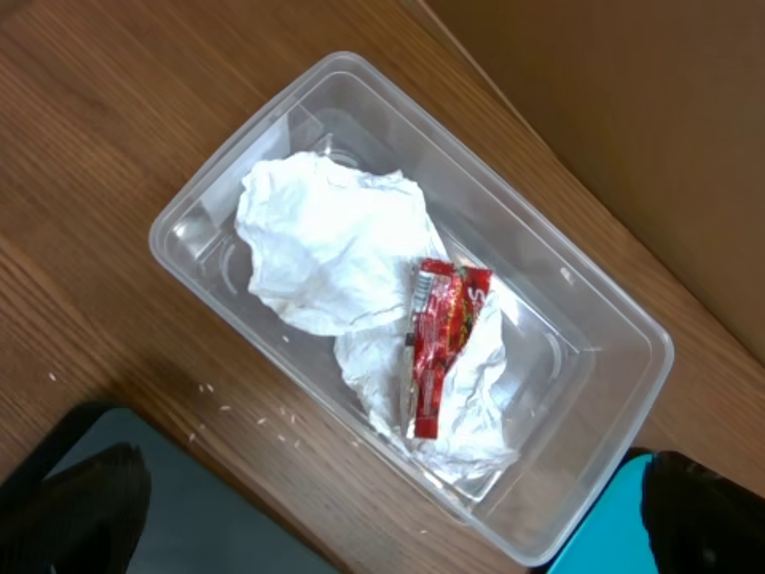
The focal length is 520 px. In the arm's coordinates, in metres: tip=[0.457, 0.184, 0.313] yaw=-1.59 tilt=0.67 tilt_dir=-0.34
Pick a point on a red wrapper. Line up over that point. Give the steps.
Red wrapper: pixel (451, 287)
Where the gripper would land: (293, 399)
Error right in the image ≈ 0.113 m
Error up in the image ≈ 0.087 m
Image right, in the arm's axes = (cos(yaw), sin(yaw)) = (cos(-1.59), sin(-1.59)) = (-0.019, -1.000)
Image up, in the arm's axes = (-sin(yaw), cos(yaw)) = (1.000, -0.019)
Move = error right × image right + error up × image up = 0.113 × (-0.019, -1.000) + 0.087 × (1.000, -0.019) = (0.085, -0.115) m
New position = tip + move = (0.457, 0.184) + (0.085, -0.115) = (0.542, 0.069) m
Distance to move = √(0.085² + (-0.115)²) = 0.143 m
Lined up before the move (within 0.02 m)? 0.143 ≥ 0.02, so no
